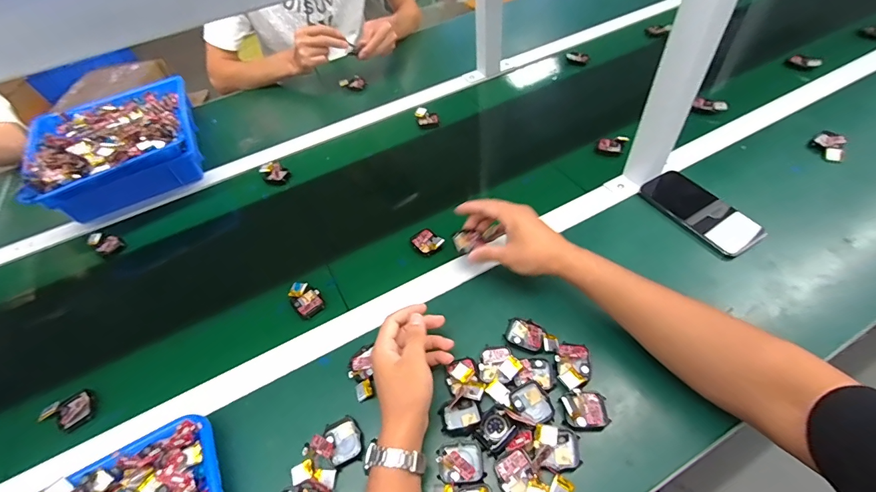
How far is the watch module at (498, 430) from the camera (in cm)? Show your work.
Edge pixels: (508, 415), (482, 446)
Actual size ~ 4.3 cm
Size in the image = sqrt((508 - 482)**2 + (446 - 415)**2) = 40 px
Focal length ~ 390 px
Depth = focal length * actual size / size in the image = 390 * 4.3 / 40 = 41.9 cm
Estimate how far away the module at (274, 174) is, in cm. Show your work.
Edge pixels: (258, 172), (290, 172)
Actual size ~ 5.9 cm
Size in the image = 290 - 258 = 32 px
Depth = focal length * actual size / size in the image = 390 * 5.9 / 32 = 71.9 cm
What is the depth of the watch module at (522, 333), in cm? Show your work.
Edge pixels: (504, 334), (543, 347)
Actual size ~ 5.1 cm
Size in the image = sqrt((543 - 504)**2 + (347 - 334)**2) = 41 px
Depth = focal length * actual size / size in the image = 390 * 5.1 / 41 = 48.5 cm
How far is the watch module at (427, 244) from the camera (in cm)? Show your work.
Edge pixels: (415, 234), (438, 250)
Actual size ~ 4.3 cm
Size in the image = sqrt((438 - 415)**2 + (250 - 234)**2) = 28 px
Depth = focal length * actual size / size in the image = 390 * 4.3 / 28 = 59.9 cm
